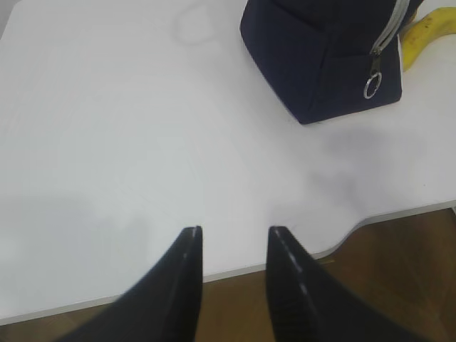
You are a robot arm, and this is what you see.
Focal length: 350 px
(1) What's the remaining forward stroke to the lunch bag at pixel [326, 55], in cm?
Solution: Approximately 28.5 cm
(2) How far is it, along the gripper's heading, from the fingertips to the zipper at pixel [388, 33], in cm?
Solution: Approximately 29.0 cm
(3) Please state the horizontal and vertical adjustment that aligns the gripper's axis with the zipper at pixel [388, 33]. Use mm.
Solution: Right: 162 mm, up: 66 mm
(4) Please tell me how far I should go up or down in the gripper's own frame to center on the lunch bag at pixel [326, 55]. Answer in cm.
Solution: Up: 4.5 cm
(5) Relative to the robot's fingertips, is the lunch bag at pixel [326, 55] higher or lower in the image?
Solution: Higher
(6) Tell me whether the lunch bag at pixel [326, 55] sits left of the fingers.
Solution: No
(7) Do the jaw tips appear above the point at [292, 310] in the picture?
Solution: Yes
